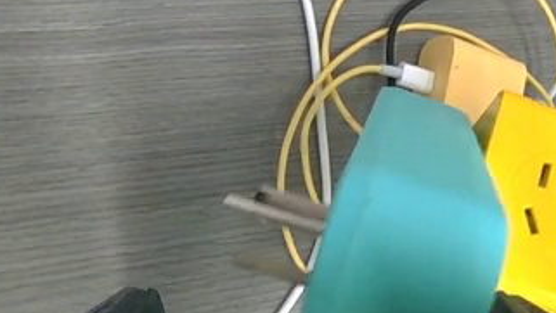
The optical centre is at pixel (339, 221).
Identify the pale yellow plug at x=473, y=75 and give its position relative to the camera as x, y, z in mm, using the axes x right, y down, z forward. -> (58, -63, 293)
